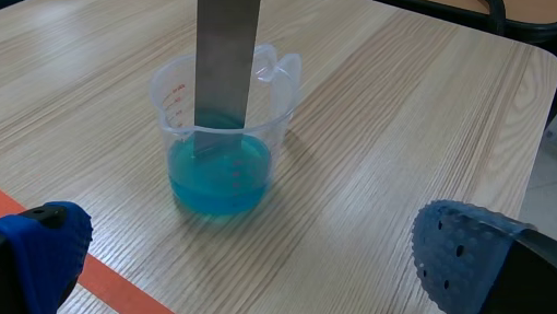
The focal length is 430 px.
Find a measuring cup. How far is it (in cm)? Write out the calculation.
Position in the image: (226, 177)
Edge pixels: (164, 141), (286, 123)
Span in the image = sqrt((286 - 164)**2 + (141 - 123)**2) = 123 px
Actual span ~ 7.6 cm
Distance = focal length * actual span / span in the image = 430 * 7.6 / 123 = 26.6 cm
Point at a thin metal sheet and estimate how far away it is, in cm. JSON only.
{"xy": [228, 1], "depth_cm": 21.6}
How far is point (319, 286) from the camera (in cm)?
27.2
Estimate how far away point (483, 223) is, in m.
0.090
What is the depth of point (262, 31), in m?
0.504
